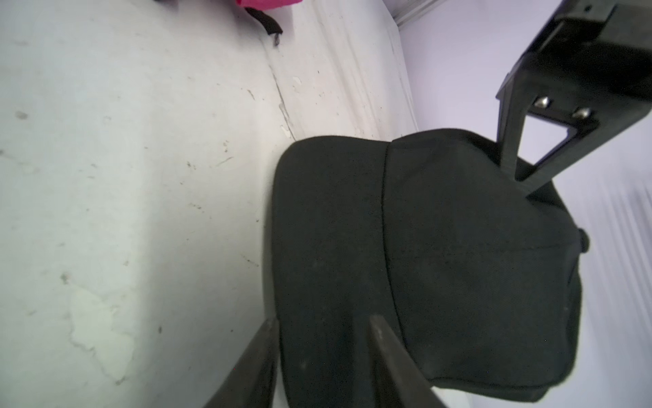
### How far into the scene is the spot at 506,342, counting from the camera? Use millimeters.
About 131 millimeters from the camera.

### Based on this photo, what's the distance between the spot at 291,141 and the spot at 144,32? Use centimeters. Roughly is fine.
Best guess: 10 centimeters.

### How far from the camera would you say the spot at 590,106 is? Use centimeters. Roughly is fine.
Estimated at 14 centimeters.

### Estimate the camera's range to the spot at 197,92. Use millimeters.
It's 127 millimeters away.

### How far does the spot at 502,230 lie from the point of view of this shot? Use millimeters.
Roughly 143 millimeters from the viewpoint.

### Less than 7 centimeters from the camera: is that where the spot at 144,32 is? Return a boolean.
false

